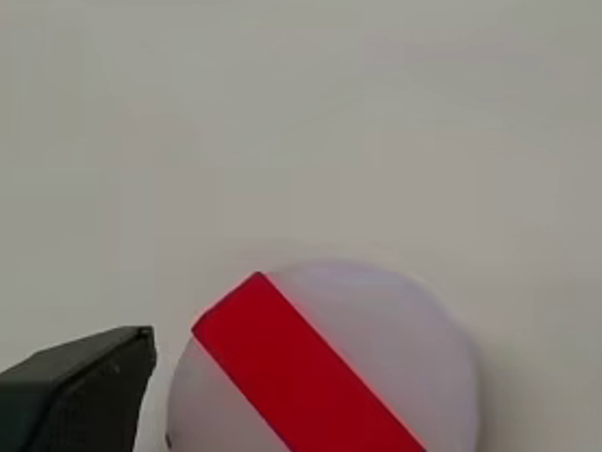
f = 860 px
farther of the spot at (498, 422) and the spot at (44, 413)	The spot at (498, 422).
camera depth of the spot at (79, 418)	7.8 cm.
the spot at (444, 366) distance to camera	9.7 cm.
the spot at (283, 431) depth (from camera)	9.4 cm.
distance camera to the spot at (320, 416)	9.4 cm.
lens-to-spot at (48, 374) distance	7.8 cm.
